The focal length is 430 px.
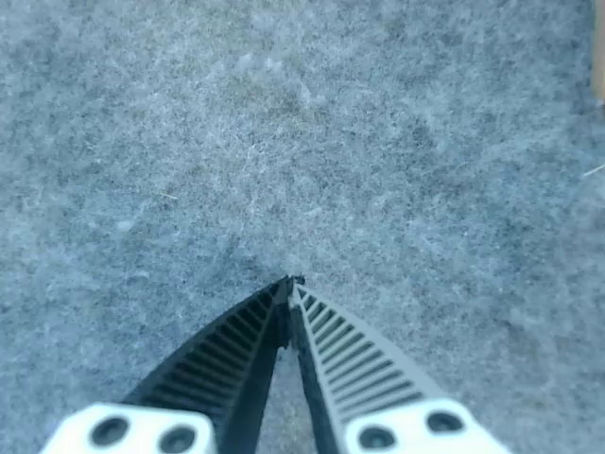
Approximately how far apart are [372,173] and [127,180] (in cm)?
7.9

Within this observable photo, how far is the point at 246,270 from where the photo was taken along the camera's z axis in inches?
5.24

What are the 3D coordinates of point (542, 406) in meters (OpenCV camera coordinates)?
(0.070, 0.052, 0.124)

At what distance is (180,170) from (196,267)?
0.031 m

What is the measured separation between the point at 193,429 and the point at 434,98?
4.54 inches

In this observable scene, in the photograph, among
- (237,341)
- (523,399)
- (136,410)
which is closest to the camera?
(136,410)

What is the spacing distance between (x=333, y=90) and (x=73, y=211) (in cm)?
9.2

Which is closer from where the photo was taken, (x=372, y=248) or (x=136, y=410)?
(x=136, y=410)

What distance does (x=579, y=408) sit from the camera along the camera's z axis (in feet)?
0.406

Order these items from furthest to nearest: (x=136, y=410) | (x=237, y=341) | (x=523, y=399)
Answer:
(x=523, y=399), (x=237, y=341), (x=136, y=410)

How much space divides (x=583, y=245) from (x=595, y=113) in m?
0.041

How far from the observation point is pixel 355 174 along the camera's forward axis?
13.4 cm

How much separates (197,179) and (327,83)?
0.052 metres

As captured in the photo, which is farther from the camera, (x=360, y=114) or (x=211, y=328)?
(x=360, y=114)

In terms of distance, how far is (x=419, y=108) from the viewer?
13.5 cm

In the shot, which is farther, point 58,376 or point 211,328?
point 58,376

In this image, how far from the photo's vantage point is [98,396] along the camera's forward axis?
13.1 cm

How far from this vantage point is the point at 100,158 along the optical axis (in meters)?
0.139

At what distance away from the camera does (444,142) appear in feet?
0.439

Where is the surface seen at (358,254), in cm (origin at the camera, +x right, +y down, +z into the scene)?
(1.8, 0.8, 13.2)

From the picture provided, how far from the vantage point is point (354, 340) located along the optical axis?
97mm

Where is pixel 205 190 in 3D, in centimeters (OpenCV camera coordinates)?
(-3.1, -1.2, 13.6)

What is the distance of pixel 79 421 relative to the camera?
0.071 m
